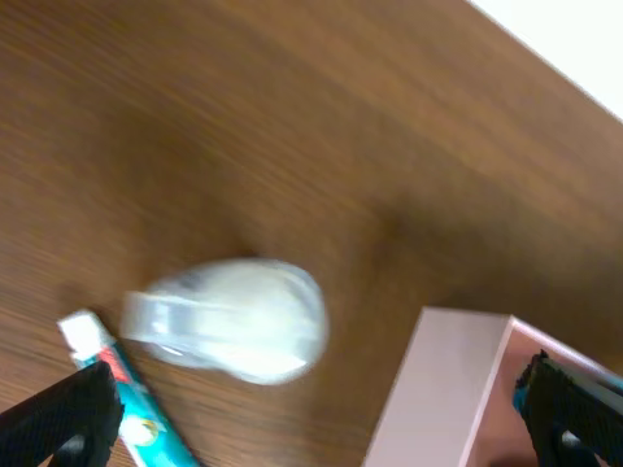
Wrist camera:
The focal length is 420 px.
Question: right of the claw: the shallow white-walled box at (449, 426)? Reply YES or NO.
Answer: YES.

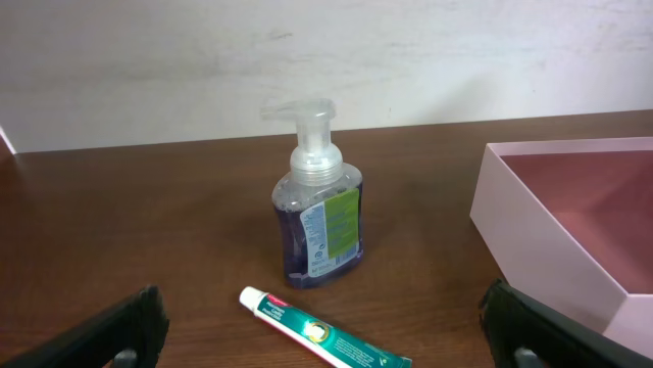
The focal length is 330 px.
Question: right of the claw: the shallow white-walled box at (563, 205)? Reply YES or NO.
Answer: YES.

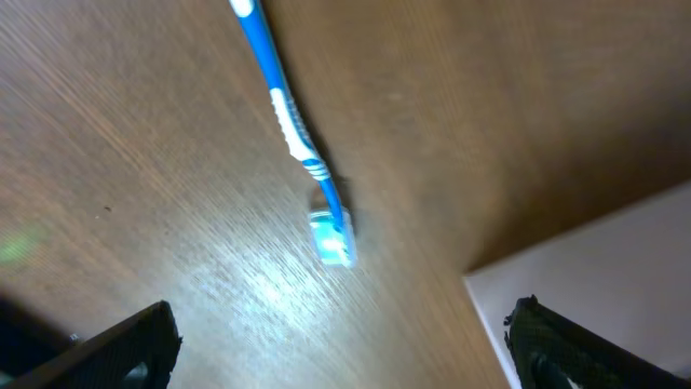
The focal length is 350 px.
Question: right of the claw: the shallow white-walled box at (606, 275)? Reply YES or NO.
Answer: YES.

